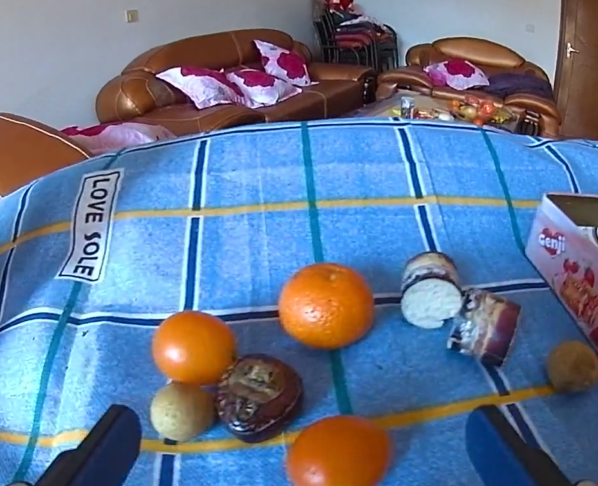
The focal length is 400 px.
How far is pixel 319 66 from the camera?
3.179 metres

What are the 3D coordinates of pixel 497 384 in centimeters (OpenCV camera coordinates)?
(9.6, 6.6, 16.4)

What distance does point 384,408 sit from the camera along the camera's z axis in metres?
0.157

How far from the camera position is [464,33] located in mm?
3353

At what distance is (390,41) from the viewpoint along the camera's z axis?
3549mm

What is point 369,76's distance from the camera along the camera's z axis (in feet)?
10.464

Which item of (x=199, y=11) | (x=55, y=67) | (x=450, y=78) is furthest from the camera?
(x=450, y=78)

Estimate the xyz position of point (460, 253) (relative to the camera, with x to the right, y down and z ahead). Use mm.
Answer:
(109, 5, 252)

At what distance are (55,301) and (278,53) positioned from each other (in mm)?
3003

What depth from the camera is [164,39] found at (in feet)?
7.814

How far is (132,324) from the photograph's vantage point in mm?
205

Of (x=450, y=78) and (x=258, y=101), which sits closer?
(x=258, y=101)

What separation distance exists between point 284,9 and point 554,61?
8.892ft

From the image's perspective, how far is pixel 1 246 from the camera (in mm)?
251

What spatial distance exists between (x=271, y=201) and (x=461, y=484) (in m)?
0.205

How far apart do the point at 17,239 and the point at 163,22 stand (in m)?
2.688

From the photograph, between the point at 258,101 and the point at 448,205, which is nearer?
the point at 448,205

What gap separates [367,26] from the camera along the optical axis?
11.005 ft

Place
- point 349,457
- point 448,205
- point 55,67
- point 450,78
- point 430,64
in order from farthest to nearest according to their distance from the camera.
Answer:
1. point 430,64
2. point 450,78
3. point 55,67
4. point 448,205
5. point 349,457

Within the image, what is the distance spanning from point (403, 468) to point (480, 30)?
425.6cm

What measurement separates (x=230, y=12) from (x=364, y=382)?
335.9 centimetres

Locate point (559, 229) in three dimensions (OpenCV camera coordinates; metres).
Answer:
(0.167, -0.014, 0.214)

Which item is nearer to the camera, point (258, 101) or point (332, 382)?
point (332, 382)
